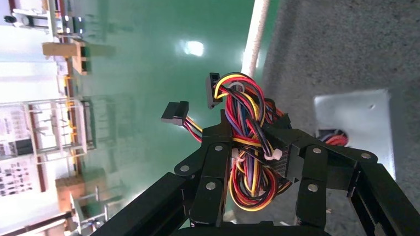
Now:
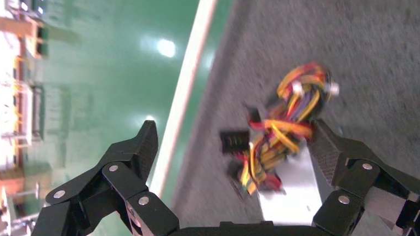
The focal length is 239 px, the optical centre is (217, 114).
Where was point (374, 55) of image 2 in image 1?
out of view
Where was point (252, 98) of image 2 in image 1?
[305, 96]
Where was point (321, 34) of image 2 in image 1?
[369, 34]
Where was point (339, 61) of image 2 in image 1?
[389, 57]
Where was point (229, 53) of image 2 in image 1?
[279, 58]
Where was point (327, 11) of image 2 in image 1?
[373, 12]
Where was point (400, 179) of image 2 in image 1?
on the gripper
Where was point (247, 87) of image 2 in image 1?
[300, 87]
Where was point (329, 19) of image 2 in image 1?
[375, 20]
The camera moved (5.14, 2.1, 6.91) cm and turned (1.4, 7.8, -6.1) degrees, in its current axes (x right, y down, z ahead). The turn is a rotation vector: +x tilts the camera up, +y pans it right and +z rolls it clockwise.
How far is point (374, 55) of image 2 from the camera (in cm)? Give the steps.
Same point in image 1: out of view, so can't triangulate
Depth ~ 30.2 cm
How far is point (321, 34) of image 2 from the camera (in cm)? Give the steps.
Same point in image 1: (369, 34)
Lens distortion: small
Corrected for the turn = (369, 34) rotated by (-1.4, -7.8, 6.1) degrees = (332, 60)
Disparity in y = 60 - 34 = 26 px
Pixels from centre = 60 - 114 = -54 px
Depth = (focal length * move down - pixels from centre * move ahead) / disparity = (239 * 2.1 - (-54) * 6.91) / 26 = (501.9 - (-373.14)) / 26 = 875.04 / 26 = 33.7 cm
